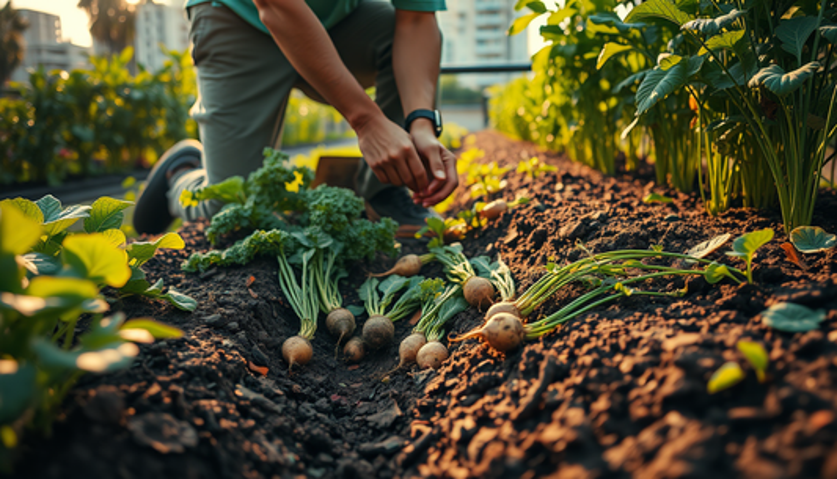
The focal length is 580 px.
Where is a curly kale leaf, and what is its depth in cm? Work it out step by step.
Location: (244, 250)
Edge pixels: (182, 267), (294, 239)
Size in pixels = √((294 − 182)² + (267 − 239)²) = 115 px
Actual size ≈ 19.5 cm
Depth = focal length × actual size / size in pixels = 580 × 19.5 / 115 = 98.3 cm
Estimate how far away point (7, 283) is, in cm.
50.4
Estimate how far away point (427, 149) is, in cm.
102.4
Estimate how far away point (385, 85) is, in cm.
137.8
